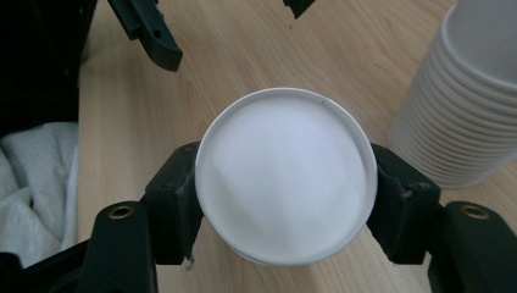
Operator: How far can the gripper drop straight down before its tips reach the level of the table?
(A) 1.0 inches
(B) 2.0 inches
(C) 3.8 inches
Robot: C
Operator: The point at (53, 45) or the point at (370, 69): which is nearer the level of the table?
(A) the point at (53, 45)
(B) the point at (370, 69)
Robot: B
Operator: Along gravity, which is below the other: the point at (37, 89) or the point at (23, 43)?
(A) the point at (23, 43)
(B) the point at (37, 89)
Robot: B
